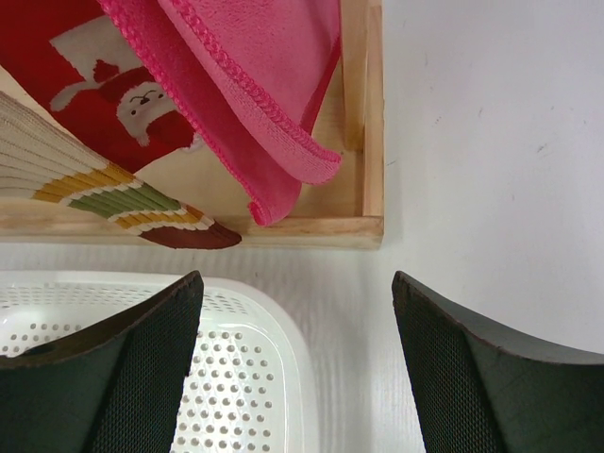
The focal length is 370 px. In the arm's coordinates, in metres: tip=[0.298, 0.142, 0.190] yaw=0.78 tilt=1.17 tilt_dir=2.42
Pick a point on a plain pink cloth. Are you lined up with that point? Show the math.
Plain pink cloth: pixel (248, 99)
Where the gripper would land if lowered straight down: (327, 313)
Error right in the image ~ -0.012 m
Error up in the image ~ 0.063 m
Image right, in the arm's axes = (cos(yaw), sin(yaw)) = (cos(0.78), sin(0.78)) = (0.711, 0.703)
Image up, in the arm's axes = (-sin(yaw), cos(yaw)) = (-0.703, 0.711)
Move = error right * image right + error up * image up = -0.012 * (0.711, 0.703) + 0.063 * (-0.703, 0.711) = (-0.053, 0.036) m
Target = tip + move = (0.298, 0.142) + (-0.053, 0.036) = (0.245, 0.178) m
Length of the move = sqrt((-0.053)**2 + 0.036**2) = 0.064 m
Lined up (within 0.02 m)? 0.064 >= 0.02, so no
